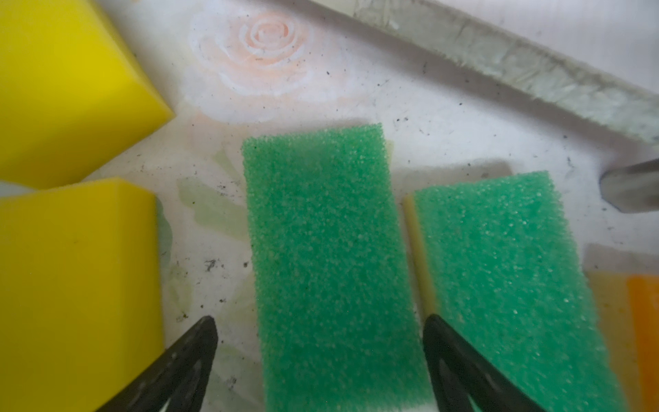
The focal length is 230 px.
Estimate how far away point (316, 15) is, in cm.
14.9
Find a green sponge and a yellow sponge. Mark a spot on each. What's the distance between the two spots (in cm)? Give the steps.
Green sponge: at (342, 351), depth ≈ 9.2 cm
Yellow sponge: at (81, 319), depth ≈ 8.6 cm
Difference across the image ≈ 9.8 cm
Depth difference = 9.2 - 8.6 = 0.6 cm
Total distance = √(difference across the image² + depth difference²) = √(9.8² + 0.6²) = 9.8 cm
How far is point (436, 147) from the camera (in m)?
0.135
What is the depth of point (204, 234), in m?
0.119
